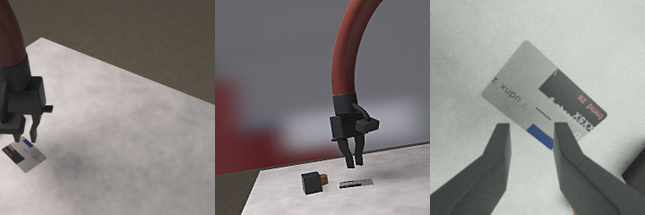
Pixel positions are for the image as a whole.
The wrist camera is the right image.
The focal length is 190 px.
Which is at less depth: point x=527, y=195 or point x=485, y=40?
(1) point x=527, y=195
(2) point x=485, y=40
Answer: (2)
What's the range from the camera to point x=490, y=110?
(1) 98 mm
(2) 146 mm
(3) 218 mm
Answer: (2)
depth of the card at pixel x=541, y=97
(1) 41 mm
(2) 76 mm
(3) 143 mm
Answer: (3)
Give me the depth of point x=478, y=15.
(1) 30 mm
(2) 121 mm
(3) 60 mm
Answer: (2)
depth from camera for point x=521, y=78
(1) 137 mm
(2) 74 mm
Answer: (1)
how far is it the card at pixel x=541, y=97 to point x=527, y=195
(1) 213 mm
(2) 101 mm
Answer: (2)
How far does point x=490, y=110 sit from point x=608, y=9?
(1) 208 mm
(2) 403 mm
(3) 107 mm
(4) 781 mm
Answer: (3)
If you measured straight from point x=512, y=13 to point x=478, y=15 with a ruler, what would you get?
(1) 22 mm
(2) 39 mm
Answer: (1)
